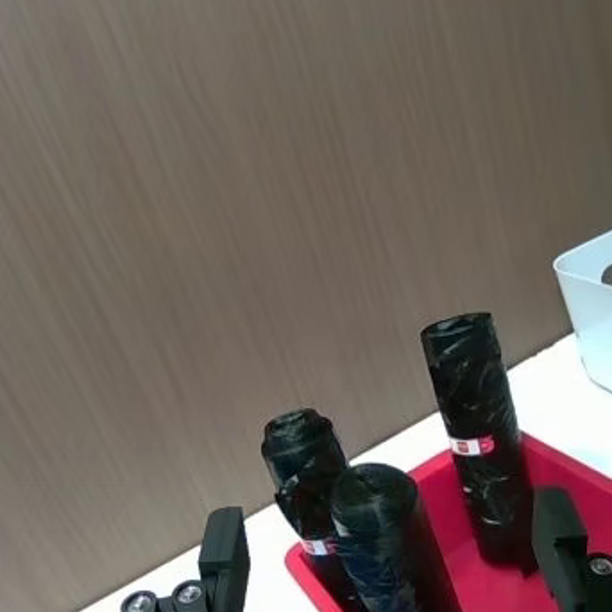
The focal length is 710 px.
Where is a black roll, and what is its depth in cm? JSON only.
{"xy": [387, 544], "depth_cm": 29.5}
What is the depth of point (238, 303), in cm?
56.5
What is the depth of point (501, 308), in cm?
68.6
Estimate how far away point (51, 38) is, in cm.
47.1
